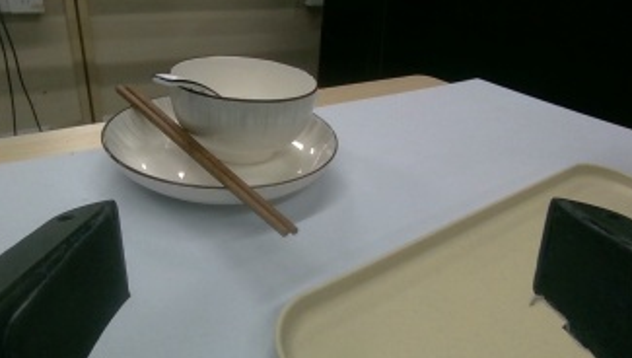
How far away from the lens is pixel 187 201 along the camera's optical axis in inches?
10.78

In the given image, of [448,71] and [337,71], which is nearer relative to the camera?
[448,71]

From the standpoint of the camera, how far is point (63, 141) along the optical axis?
396mm

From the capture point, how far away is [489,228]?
30.6cm

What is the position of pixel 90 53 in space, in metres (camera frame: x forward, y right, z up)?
(1.301, -0.720, 0.400)

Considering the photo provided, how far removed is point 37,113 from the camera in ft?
4.114

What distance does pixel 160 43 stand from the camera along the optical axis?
1.446 m

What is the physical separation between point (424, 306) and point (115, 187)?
22.5cm

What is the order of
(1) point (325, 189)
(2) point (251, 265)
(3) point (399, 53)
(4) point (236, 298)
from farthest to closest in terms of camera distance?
(3) point (399, 53), (1) point (325, 189), (2) point (251, 265), (4) point (236, 298)

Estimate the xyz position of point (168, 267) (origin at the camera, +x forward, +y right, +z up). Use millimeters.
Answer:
(236, -85, -51)

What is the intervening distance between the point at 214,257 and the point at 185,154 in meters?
0.120

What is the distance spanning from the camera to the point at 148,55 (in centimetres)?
143.4

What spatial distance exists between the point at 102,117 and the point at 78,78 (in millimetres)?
153

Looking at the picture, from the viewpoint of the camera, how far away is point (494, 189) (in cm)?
37.2

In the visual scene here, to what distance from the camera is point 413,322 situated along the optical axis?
0.723ft

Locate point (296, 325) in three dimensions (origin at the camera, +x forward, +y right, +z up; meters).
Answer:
(0.205, -0.010, -0.072)

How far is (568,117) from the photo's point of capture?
1.908ft

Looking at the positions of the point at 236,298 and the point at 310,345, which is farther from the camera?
the point at 236,298

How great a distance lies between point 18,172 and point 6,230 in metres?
0.076

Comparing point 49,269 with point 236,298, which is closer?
point 49,269

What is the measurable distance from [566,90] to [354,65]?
74.5cm

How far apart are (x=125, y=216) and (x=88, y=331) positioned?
8.56 inches

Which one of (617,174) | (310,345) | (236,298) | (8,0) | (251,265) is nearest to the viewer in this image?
(310,345)
